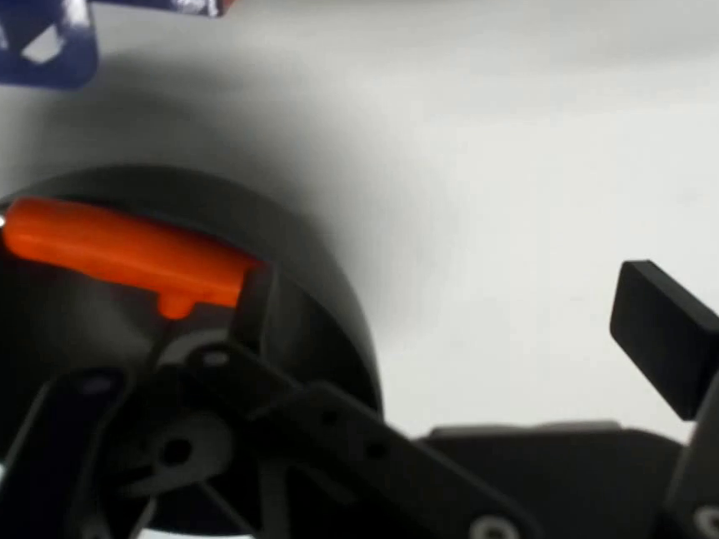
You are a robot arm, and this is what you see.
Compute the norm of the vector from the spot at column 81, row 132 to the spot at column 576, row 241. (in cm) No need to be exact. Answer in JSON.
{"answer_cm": 22}
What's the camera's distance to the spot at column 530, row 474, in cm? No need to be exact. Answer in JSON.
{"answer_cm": 9}
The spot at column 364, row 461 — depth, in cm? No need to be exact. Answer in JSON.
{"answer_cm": 8}
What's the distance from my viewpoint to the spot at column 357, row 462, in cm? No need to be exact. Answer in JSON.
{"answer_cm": 8}
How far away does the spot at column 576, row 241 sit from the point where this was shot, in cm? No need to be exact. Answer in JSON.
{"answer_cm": 27}
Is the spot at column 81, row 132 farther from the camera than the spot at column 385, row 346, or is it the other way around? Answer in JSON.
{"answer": "spot at column 385, row 346"}
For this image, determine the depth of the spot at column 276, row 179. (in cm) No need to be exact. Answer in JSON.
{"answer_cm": 27}
